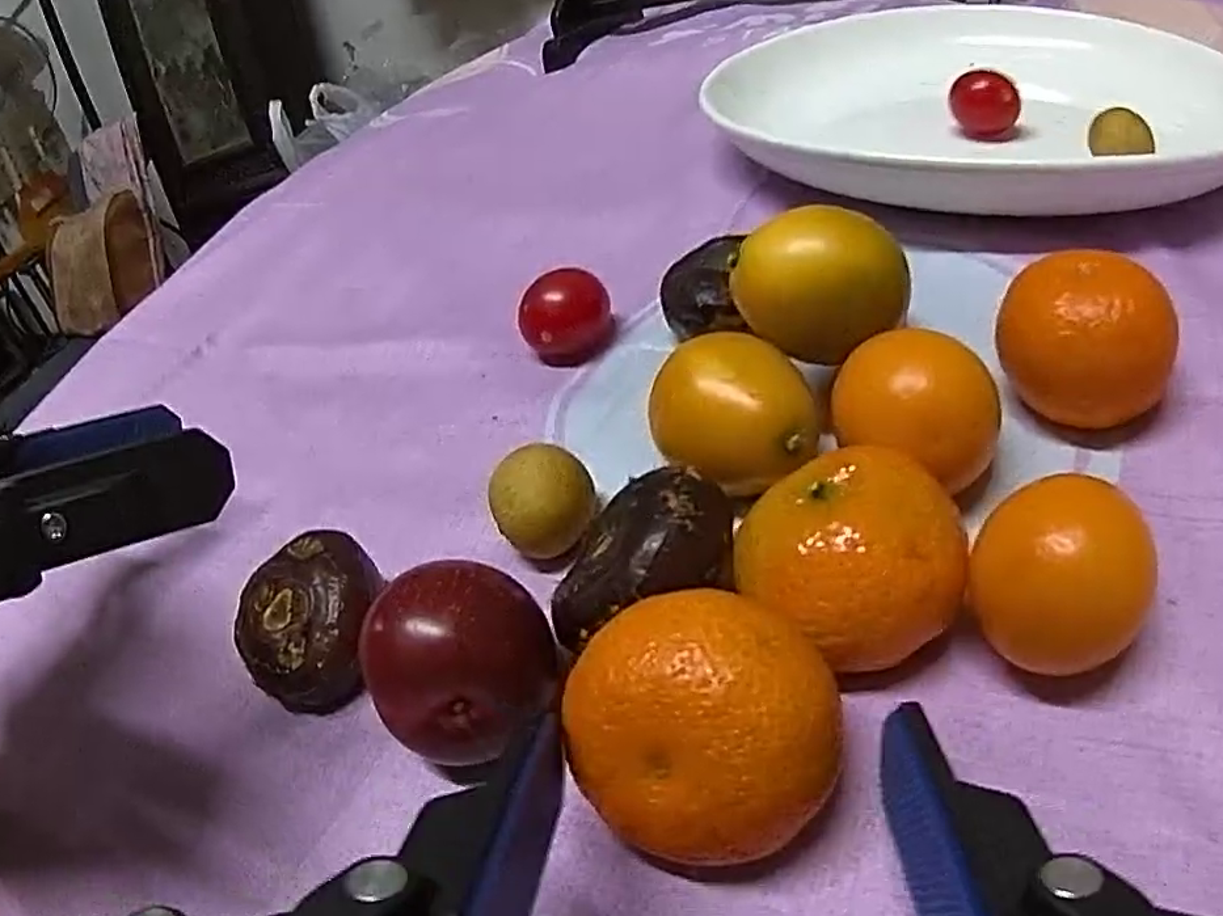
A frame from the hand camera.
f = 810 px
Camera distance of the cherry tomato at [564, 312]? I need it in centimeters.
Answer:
23.8 cm
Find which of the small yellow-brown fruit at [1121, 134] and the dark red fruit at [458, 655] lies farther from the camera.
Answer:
the small yellow-brown fruit
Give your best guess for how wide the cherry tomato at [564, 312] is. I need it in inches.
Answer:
1.2 in
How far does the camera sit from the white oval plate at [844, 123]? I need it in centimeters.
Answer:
34.0 cm
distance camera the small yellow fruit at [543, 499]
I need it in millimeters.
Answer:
177 mm
